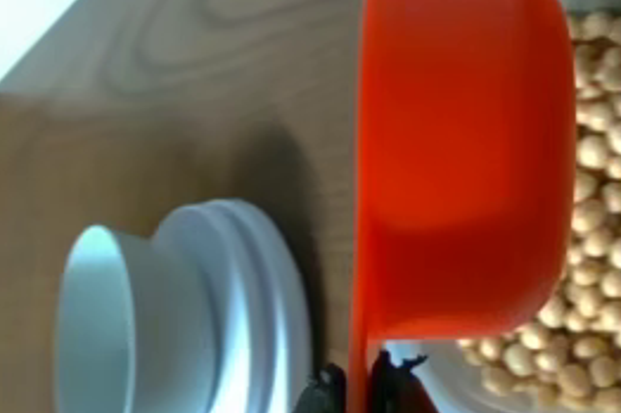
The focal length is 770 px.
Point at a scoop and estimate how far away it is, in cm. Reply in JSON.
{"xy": [468, 65], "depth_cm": 9.5}
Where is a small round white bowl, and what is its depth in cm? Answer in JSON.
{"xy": [136, 333], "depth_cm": 32.4}
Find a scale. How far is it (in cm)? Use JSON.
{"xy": [219, 236], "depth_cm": 37.0}
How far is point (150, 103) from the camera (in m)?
0.570
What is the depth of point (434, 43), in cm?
9.5
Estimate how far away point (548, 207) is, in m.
0.095
